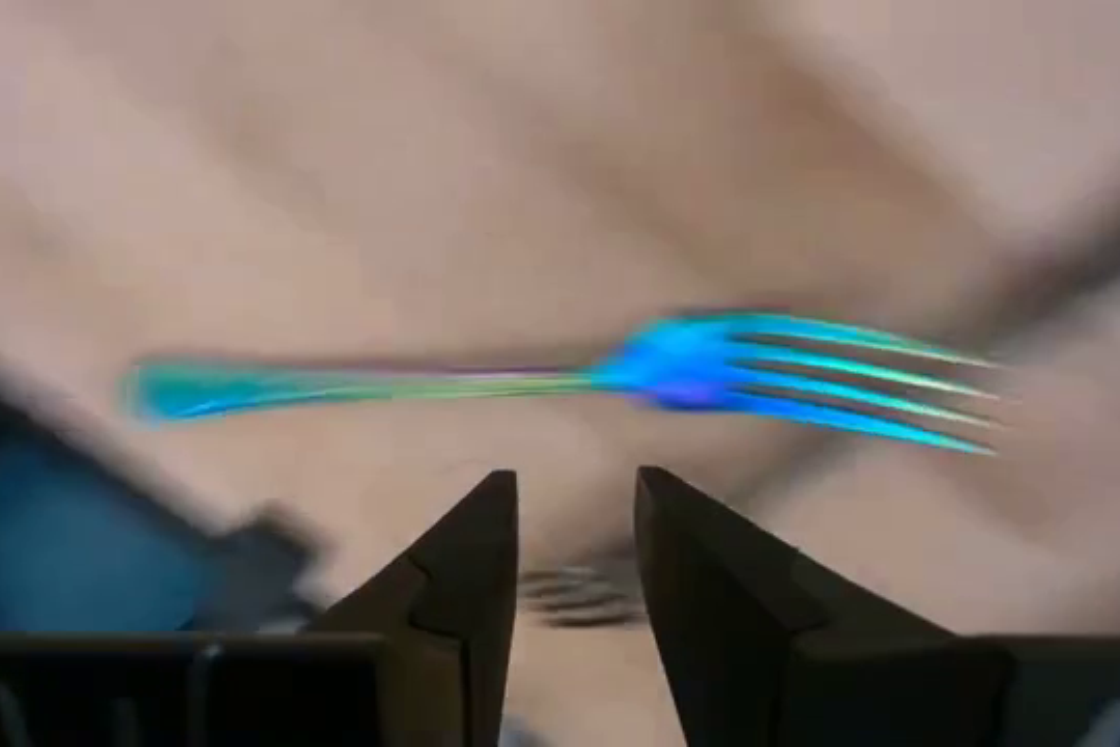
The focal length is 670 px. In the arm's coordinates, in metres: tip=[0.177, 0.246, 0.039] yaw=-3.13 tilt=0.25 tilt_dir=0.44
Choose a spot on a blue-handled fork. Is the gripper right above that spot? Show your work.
Blue-handled fork: pixel (712, 362)
Going straight down, the gripper lands at: (615, 364)
Gap right in the image ≈ 0.020 m
Gap up in the image ≈ 0.004 m
Image right, in the arm's axes = (cos(yaw), sin(yaw)) = (cos(-3.13), sin(-3.13)) = (-1.000, -0.012)
Image up, in the arm's axes = (-sin(yaw), cos(yaw)) = (0.012, -1.000)
Move = gap right * image right + gap up * image up = 0.020 * (-1.000, -0.012) + 0.004 * (0.012, -1.000) = (-0.020, -0.004) m
Goal = tip + move = (0.177, 0.246) + (-0.020, -0.004) = (0.157, 0.242) m
Length of the move = sqrt((-0.020)^2 + (-0.004)^2) = 0.02040 m
Lined up (within 0.02 m)? 0.02040 >= 0.02, so no
